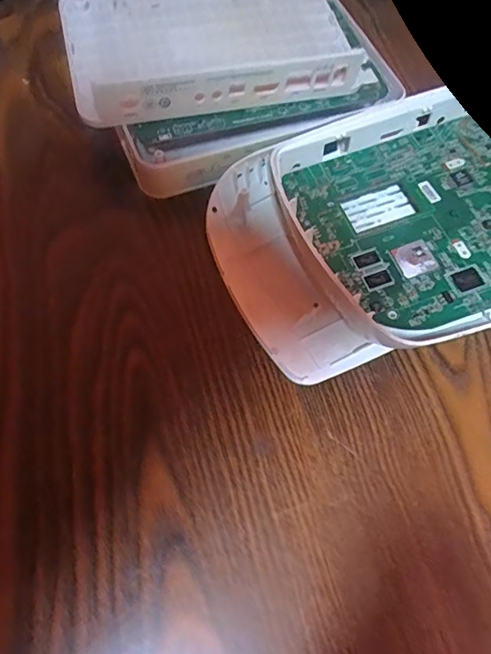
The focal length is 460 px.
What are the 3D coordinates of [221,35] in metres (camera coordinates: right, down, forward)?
(-0.015, -0.180, 0.280)

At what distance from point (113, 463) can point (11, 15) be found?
0.299 m

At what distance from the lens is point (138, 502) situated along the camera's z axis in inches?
8.44

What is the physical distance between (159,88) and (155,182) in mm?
47

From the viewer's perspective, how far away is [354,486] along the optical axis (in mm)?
224

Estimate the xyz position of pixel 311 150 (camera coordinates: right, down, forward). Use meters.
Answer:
(0.037, -0.100, 0.260)

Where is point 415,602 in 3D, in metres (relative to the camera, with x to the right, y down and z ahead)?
(0.075, 0.122, 0.208)

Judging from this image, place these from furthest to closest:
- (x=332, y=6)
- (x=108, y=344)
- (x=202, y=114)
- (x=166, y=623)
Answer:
1. (x=332, y=6)
2. (x=202, y=114)
3. (x=108, y=344)
4. (x=166, y=623)

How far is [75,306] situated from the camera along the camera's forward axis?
0.806ft

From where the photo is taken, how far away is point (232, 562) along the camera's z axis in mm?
207

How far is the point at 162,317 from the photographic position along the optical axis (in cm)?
24.9

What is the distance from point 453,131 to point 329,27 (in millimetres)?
107

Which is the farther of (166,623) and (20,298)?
(20,298)

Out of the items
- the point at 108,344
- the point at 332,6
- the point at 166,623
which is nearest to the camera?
the point at 166,623

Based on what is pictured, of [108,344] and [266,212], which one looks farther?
[266,212]

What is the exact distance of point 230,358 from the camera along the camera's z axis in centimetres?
24.4

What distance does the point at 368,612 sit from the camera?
20.5 cm

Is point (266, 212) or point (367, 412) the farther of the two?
point (266, 212)

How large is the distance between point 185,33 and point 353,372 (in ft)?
0.744

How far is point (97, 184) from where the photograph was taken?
281 mm

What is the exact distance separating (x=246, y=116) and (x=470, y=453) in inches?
8.70

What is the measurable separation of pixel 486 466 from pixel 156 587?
0.548 ft

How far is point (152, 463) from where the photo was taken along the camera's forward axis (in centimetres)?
22.0
